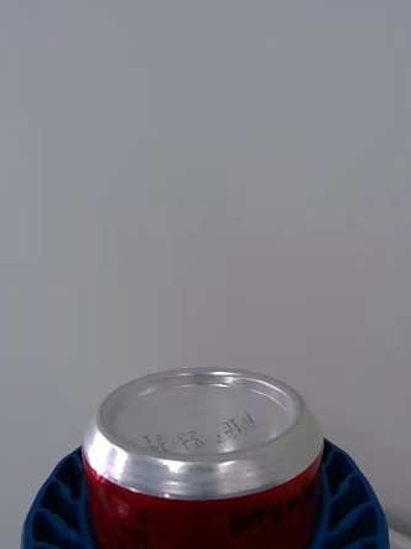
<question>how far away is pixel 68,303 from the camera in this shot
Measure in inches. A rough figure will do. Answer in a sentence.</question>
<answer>Its depth is about 12 inches.</answer>
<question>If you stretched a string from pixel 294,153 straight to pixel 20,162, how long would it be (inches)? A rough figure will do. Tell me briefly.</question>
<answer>About 6 inches.</answer>
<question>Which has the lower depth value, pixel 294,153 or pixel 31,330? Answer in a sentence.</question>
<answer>Pixel 294,153 is the nearer one.</answer>
